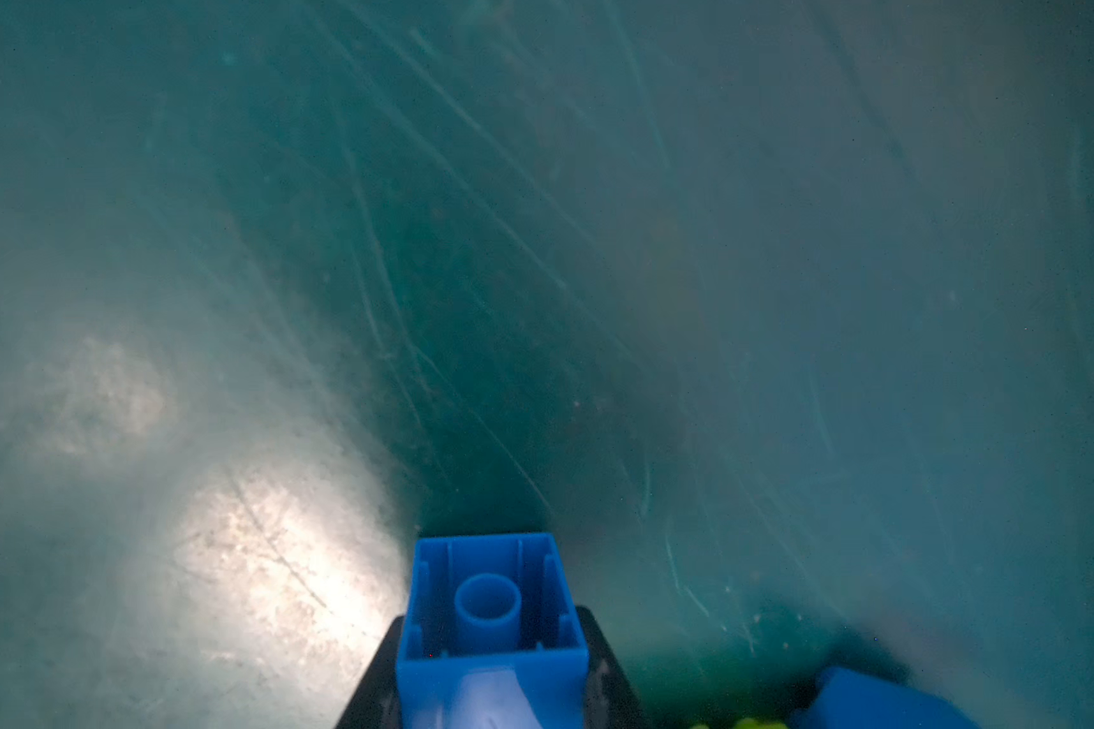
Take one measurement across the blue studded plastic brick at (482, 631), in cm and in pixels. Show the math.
Physical size ≈ 3.1 cm
Opposite edges: (403, 631), (581, 631)
Size in the image = 581 − 403 = 178 px
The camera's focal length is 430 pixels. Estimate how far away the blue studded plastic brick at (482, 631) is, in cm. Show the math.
Distance = focal length × physical size ÷ size in the image = 430 × 3.1 ÷ 178 = 7.5 cm
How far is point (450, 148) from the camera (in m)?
0.078
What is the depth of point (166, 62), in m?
0.070
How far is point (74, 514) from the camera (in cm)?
8.8
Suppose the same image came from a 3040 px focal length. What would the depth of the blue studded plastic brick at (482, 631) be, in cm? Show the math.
Distance = focal length × physical size ÷ size in the image = 3040 × 3.1 ÷ 178 = 52.9 cm
